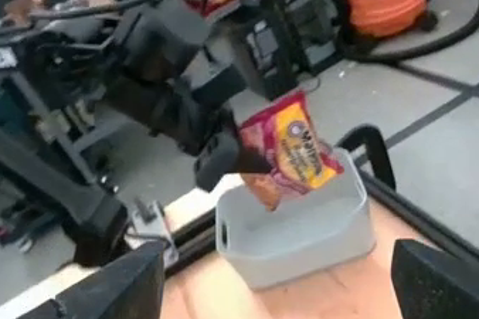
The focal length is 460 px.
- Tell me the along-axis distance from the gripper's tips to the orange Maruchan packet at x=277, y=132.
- 39.8 centimeters
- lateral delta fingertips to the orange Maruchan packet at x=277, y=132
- 3.9 centimeters to the right
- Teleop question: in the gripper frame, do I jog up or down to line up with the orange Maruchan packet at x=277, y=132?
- down
